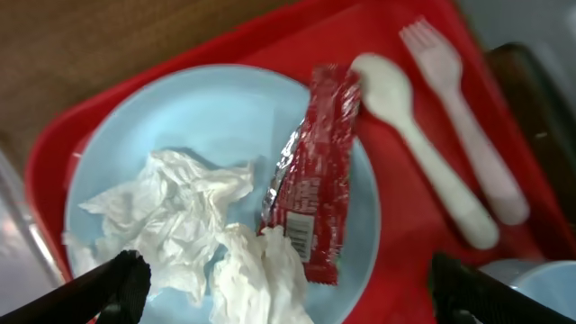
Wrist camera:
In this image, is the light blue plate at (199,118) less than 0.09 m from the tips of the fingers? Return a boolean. False
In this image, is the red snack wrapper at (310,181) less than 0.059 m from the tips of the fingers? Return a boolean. False
